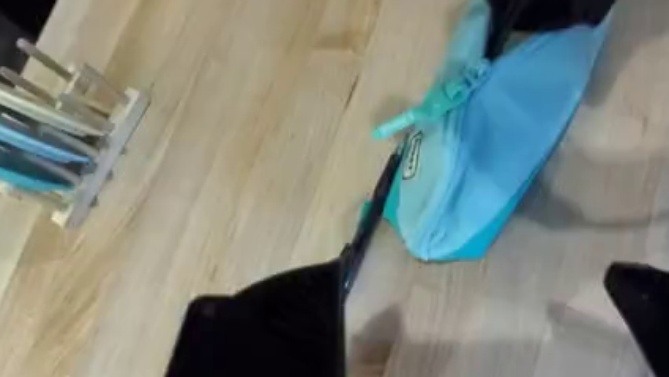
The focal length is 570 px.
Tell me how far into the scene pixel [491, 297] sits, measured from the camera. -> approx. 37.8 cm
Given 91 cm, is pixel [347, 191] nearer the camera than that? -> yes
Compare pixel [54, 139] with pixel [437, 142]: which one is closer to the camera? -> pixel [437, 142]
